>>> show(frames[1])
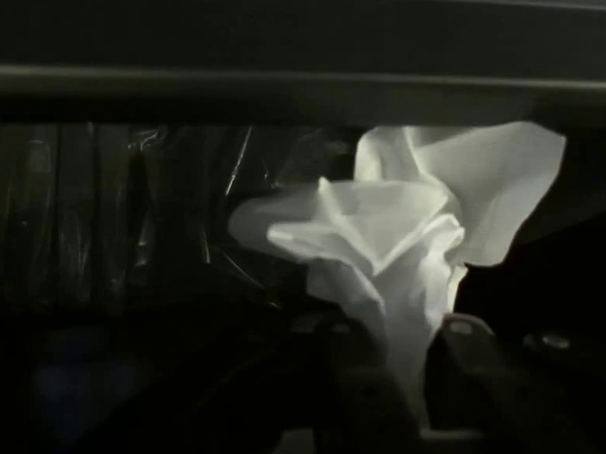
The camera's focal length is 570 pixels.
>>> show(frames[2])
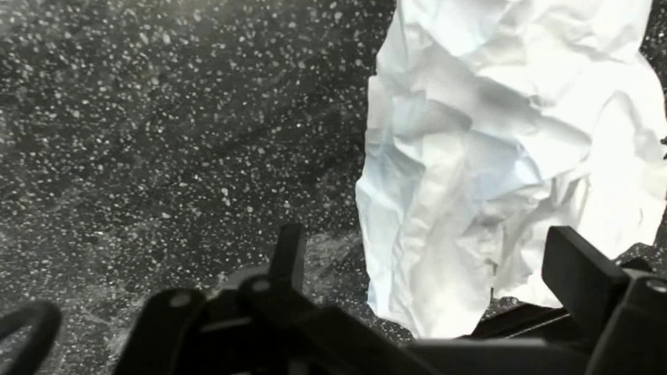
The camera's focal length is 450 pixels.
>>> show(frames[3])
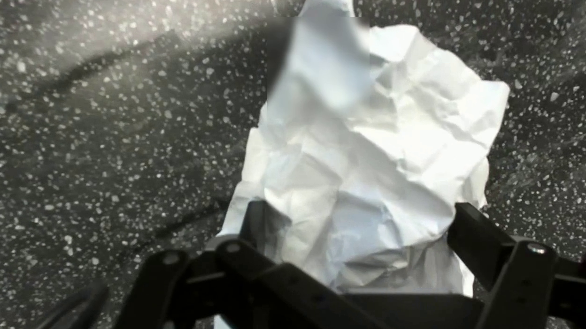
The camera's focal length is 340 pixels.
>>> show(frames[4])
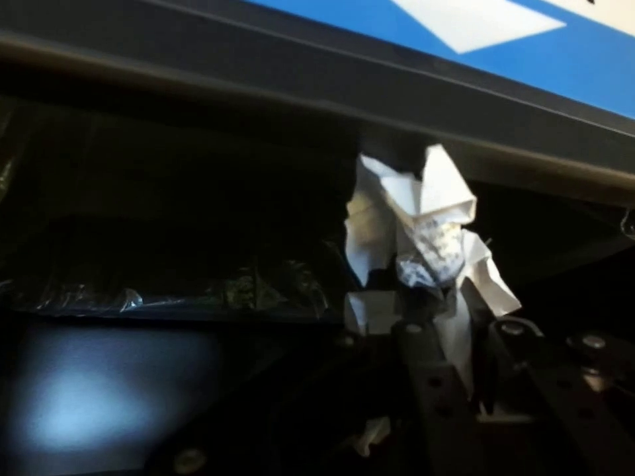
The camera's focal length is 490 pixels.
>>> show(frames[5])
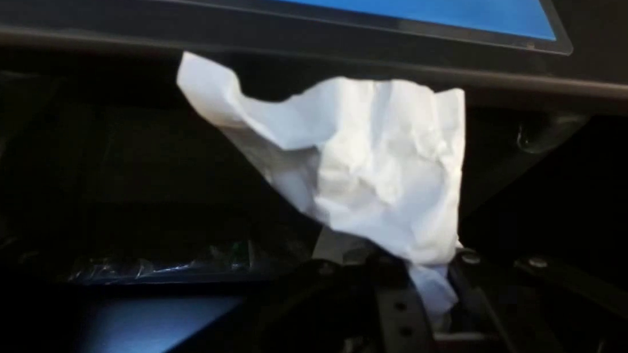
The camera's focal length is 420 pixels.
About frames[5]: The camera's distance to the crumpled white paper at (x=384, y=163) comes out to 0.125 metres.
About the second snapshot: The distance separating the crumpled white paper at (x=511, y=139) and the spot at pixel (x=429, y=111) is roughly 0.034 metres.
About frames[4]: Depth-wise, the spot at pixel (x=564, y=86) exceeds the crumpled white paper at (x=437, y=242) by 0.023 metres.
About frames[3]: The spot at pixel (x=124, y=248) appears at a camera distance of 0.178 metres.
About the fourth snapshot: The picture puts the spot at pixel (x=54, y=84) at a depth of 0.104 metres.
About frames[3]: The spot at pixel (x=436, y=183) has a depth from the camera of 0.126 metres.
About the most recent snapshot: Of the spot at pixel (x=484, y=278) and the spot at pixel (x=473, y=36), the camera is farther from the spot at pixel (x=473, y=36).
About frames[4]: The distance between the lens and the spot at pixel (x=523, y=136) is 0.139 metres.
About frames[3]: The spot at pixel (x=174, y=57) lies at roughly 0.150 metres from the camera.
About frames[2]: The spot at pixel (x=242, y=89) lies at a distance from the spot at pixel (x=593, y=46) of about 0.147 metres.
